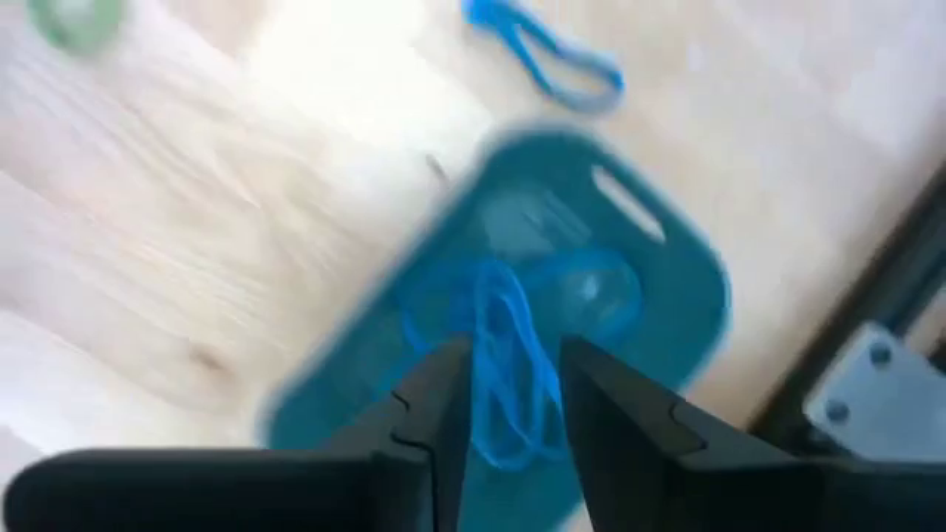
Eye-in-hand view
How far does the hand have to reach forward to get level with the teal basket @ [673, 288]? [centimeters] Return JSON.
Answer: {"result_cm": 7.4}
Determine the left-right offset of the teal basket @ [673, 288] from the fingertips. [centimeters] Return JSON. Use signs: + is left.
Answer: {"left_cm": -6.6}
